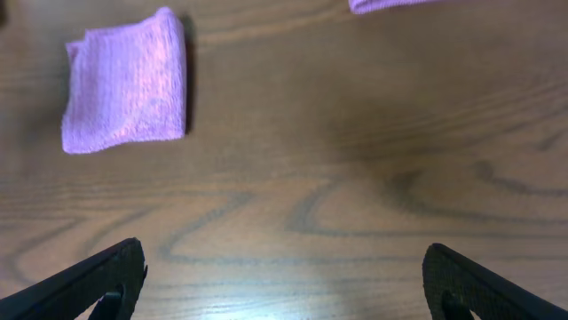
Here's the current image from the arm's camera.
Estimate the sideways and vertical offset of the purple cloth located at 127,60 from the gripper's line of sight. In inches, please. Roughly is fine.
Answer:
left by 7 inches / up by 1 inch
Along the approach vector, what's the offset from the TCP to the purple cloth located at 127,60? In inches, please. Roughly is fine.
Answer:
11 inches
